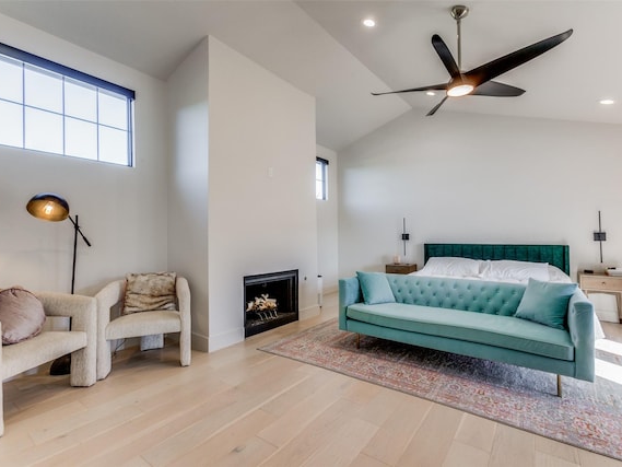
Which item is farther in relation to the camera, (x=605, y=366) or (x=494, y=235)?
(x=494, y=235)

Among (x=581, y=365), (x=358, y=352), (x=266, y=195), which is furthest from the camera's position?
(x=266, y=195)

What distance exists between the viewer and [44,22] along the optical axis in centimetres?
295

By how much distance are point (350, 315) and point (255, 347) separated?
1.15 metres

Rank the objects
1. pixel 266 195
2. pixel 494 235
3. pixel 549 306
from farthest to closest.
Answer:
pixel 494 235, pixel 266 195, pixel 549 306

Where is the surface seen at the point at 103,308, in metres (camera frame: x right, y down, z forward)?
(-1.86, 0.67, 2.81)

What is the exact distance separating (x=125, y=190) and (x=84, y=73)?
125cm

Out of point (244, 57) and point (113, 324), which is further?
point (244, 57)

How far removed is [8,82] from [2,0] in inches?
25.7

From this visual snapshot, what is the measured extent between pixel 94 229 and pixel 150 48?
2.06 metres

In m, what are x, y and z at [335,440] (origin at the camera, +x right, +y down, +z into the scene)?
(0.15, 1.28, 1.93)

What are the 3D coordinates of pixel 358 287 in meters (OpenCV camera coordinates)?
(0.55, 0.63, 3.63)

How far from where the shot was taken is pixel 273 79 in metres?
4.22

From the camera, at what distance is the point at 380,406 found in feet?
7.54

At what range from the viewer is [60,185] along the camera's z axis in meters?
3.14

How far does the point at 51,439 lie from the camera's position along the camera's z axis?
197 centimetres

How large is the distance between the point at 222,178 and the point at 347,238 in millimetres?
3882

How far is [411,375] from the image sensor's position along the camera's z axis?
109 inches

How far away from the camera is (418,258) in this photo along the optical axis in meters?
5.99

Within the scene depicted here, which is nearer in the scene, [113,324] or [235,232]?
[113,324]

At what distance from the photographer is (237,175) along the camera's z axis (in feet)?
12.3

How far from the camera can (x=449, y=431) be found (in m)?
2.00

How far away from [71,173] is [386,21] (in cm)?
358
